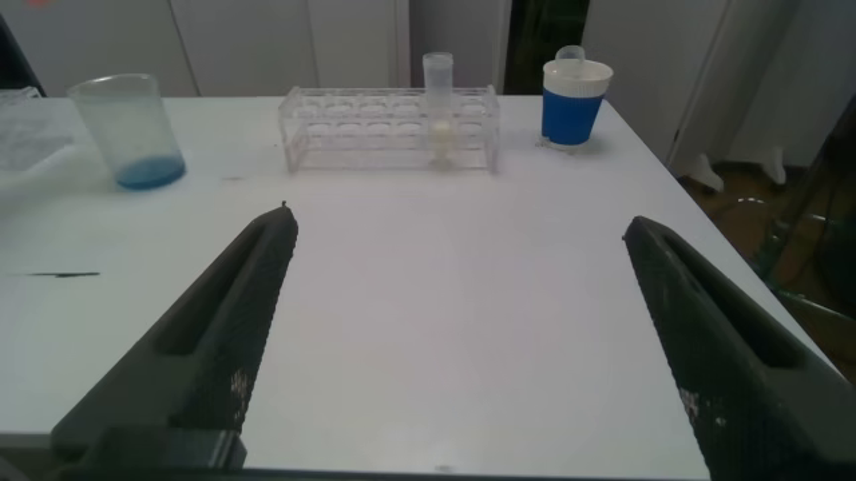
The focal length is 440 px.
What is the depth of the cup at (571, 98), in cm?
50.7
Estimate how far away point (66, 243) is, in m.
0.403
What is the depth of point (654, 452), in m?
0.248
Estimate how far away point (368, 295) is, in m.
0.346
